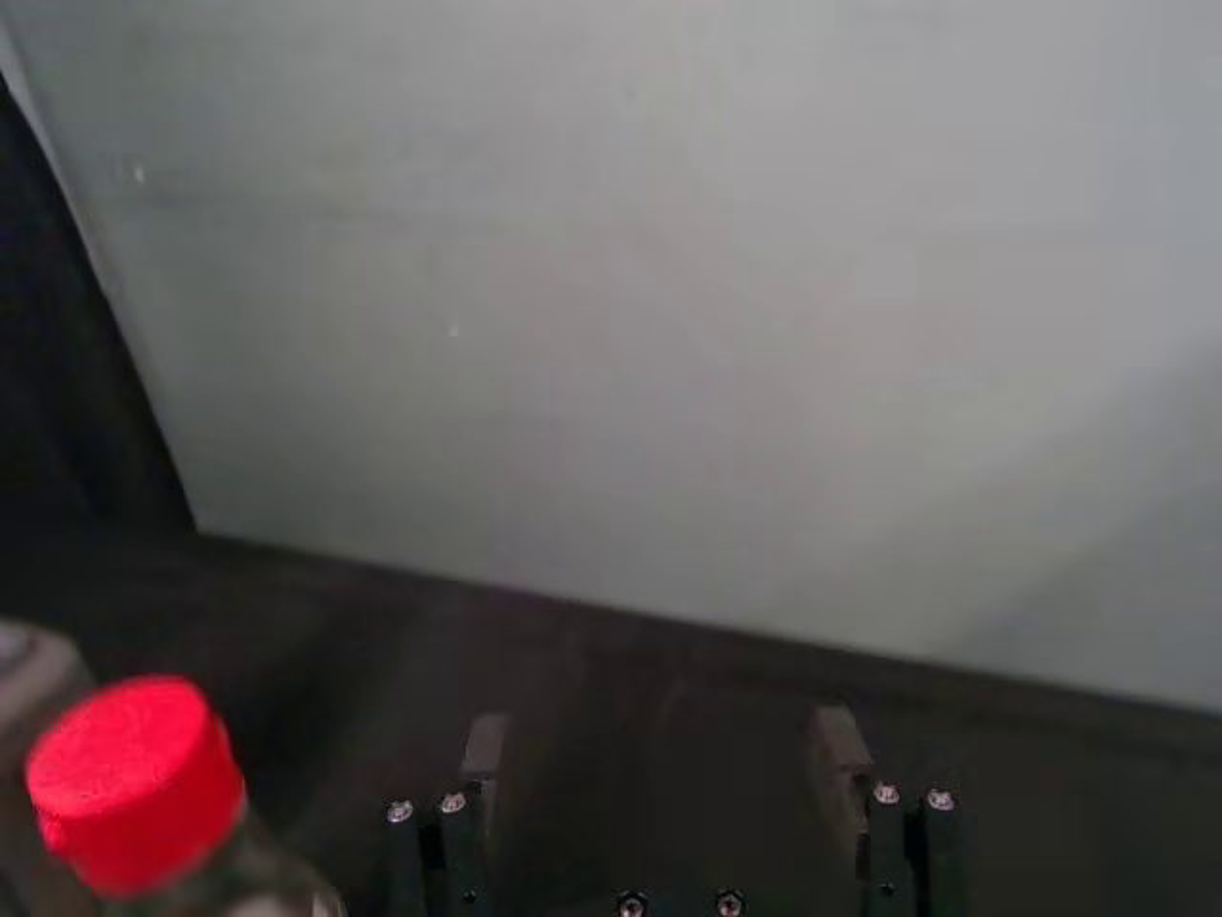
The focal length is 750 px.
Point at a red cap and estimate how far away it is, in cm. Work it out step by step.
Location: (134, 778)
Edge pixels: (80, 703), (189, 866)
Span in the image = sqrt((189 - 80)^2 + (866 - 703)^2) = 196 px
Actual span ≈ 3.7 cm
Depth = focal length * actual span / span in the image = 750 * 3.7 / 196 = 14.2 cm
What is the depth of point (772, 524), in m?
0.715
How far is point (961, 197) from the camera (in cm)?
53.4
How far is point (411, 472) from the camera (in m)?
0.810
